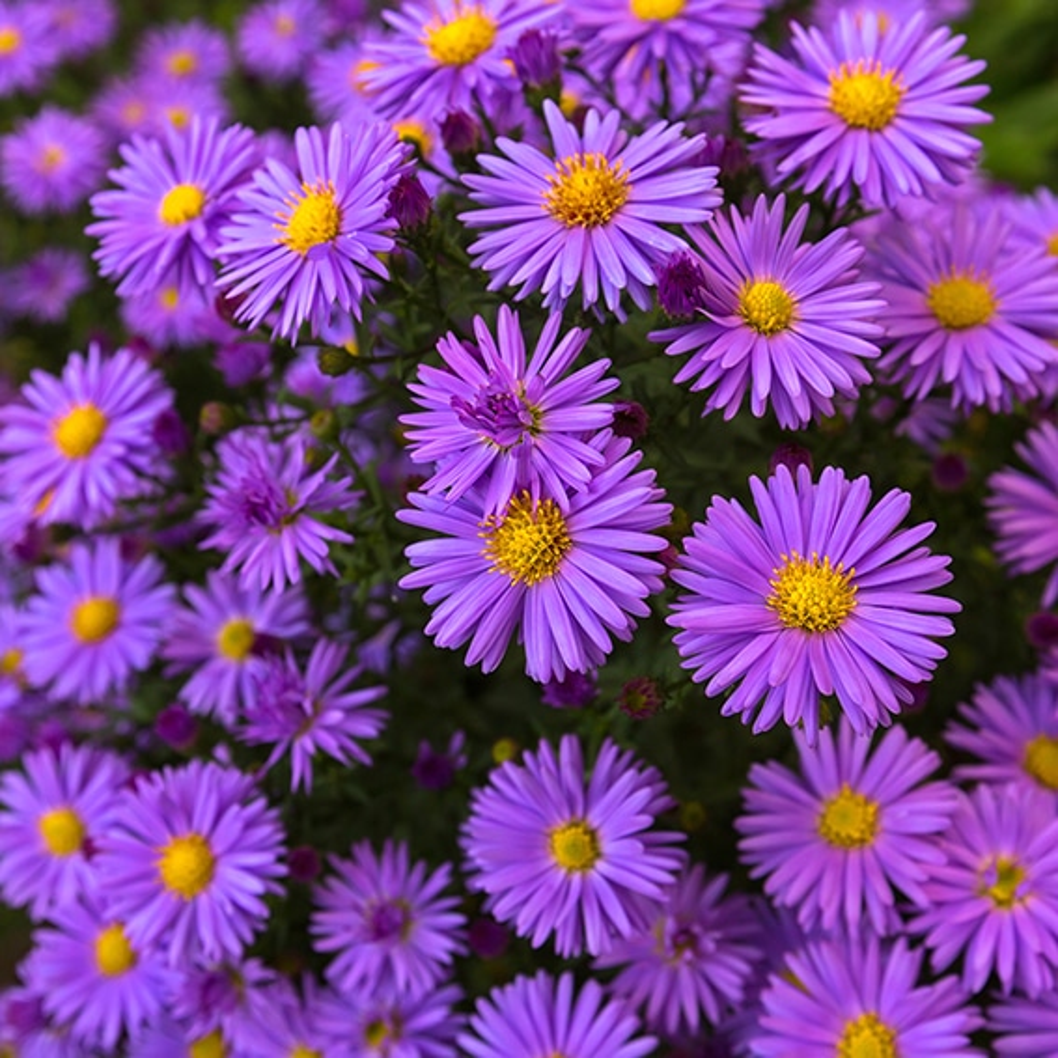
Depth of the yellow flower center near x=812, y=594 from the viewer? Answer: about 20.8cm
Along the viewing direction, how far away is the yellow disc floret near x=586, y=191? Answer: about 22.1cm
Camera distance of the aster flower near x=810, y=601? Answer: about 20.8cm
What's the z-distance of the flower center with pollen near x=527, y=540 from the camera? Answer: about 20.8cm
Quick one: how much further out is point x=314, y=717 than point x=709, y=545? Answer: about 5.0cm
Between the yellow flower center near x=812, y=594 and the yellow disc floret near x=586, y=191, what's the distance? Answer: about 5.9cm
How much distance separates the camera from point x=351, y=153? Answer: about 22.9cm
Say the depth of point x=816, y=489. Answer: about 20.9cm
